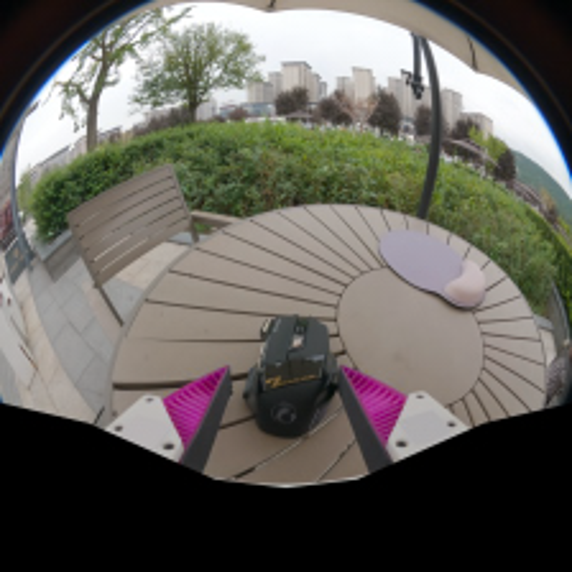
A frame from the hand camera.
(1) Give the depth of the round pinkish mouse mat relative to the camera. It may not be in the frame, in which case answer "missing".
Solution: roughly 37.4 centimetres
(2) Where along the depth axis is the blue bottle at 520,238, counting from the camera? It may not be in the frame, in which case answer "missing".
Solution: missing
